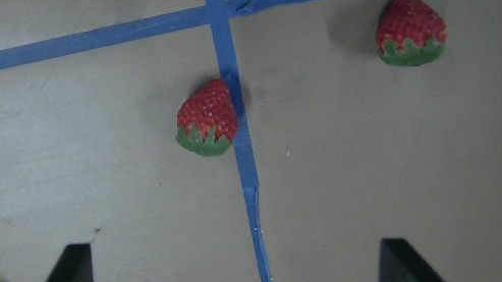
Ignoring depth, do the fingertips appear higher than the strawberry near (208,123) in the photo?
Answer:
No.
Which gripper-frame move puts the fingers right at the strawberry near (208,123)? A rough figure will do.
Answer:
Left: 1 centimetre, up: 3 centimetres, forward: 7 centimetres.
